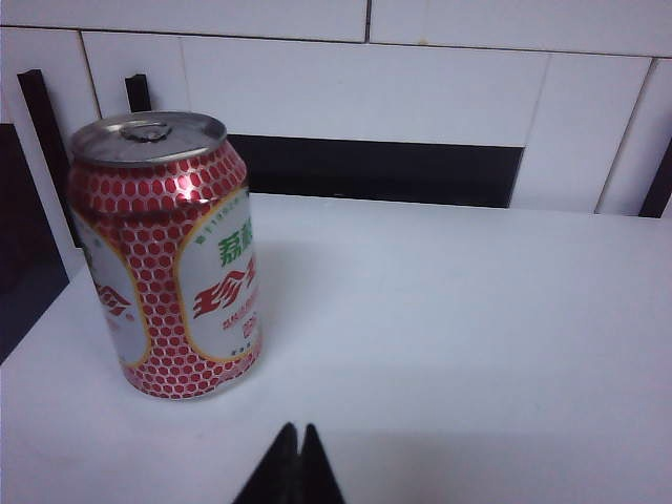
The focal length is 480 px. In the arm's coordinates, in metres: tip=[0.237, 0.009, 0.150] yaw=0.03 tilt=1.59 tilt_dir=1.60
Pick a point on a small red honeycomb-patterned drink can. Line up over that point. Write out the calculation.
Small red honeycomb-patterned drink can: pixel (163, 257)
Spot straight below the gripper: below the image
Offset right in the image ≈ -0.055 m
Offset up in the image ≈ 0.079 m
Image right, in the arm's axes = (cos(yaw), sin(yaw)) = (cos(0.03), sin(0.03)) = (1.000, 0.030)
Image up, in the arm's axes = (-sin(yaw), cos(yaw)) = (-0.030, 1.000)
Move = offset right × image right + offset up × image up = -0.055 × (1.000, 0.030) + 0.079 × (-0.030, 1.000) = (-0.057, 0.077) m
Goal = tip + move = (0.237, 0.009) + (-0.057, 0.077) = (0.180, 0.086) m
Length of the move = √((-0.057)² + 0.077²) = 0.096 m
Lined up before moving (within 0.02 m)? 0.096 ≥ 0.02, so no
